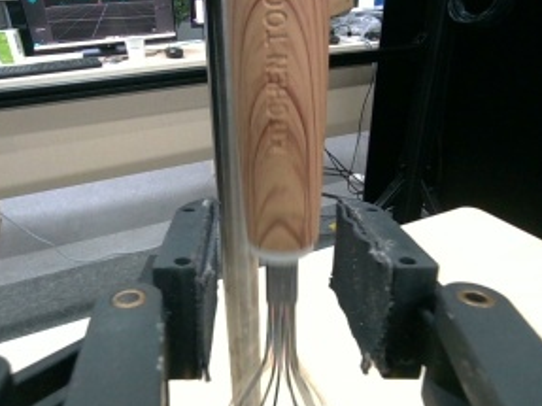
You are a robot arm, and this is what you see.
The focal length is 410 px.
Find which of the surface at (384, 36) and the surface at (8, 238) lies farther from the camera.
Answer:
surface at (8, 238)
The surface at (87, 227) to the surface at (163, 110), how far in m? Roughly is fine.
Answer:
0.7
For this image, determine the depth of the surface at (87, 227). Measure in m. Roughly is fine.
Answer:
1.9
hey which is further back, the surface at (484, 176) or the surface at (53, 40)
Answer:
surface at (53, 40)
From this vantage point, how far off is the surface at (163, 110) in m? Roughly is fine.
Answer:
1.6
For the log: distance between the surface at (382, 110) and the surface at (8, 238) in m? Roughly is fine.
Answer:
1.7
